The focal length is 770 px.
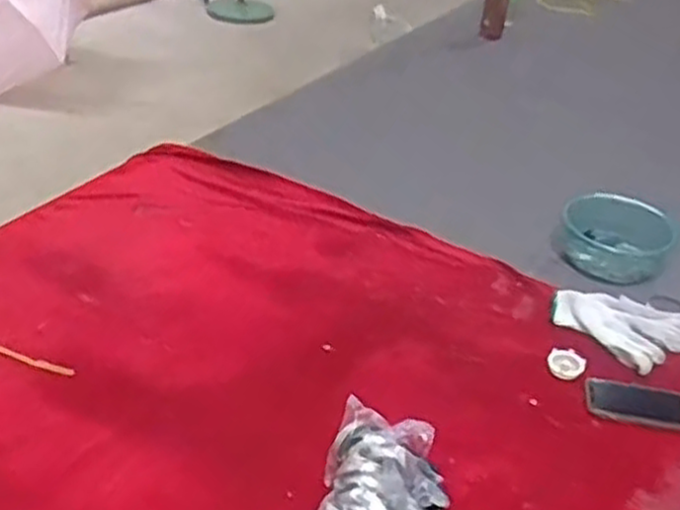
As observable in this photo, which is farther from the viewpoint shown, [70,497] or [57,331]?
[57,331]

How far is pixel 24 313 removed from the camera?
1292 millimetres

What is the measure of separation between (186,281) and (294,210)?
30.2 centimetres

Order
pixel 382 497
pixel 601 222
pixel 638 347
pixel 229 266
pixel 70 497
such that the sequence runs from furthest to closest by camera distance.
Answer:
1. pixel 601 222
2. pixel 229 266
3. pixel 638 347
4. pixel 70 497
5. pixel 382 497

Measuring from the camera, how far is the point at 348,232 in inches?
60.52

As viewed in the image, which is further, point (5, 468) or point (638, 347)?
point (638, 347)

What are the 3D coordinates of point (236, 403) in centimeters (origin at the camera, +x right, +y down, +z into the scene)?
(-15.7, 22.6, 117.4)

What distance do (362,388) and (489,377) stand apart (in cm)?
20.5

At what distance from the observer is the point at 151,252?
154.8 centimetres

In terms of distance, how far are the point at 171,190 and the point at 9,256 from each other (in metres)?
0.38

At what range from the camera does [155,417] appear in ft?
3.67

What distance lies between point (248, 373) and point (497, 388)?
0.39 meters

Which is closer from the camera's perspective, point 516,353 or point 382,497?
point 382,497

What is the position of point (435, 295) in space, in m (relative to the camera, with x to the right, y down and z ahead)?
(0.171, 0.072, 1.380)

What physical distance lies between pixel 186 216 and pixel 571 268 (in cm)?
79.8

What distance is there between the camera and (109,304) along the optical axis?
4.549 ft

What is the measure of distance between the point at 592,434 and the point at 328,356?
42.5 cm

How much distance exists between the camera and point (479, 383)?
1.21 m

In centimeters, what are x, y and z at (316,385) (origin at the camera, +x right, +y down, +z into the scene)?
(-3.7, 20.9, 122.9)

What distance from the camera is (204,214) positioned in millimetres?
1627

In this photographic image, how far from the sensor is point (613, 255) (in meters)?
1.47

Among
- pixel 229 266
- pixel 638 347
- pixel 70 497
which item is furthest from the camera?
pixel 229 266

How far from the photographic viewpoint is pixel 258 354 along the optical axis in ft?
4.08
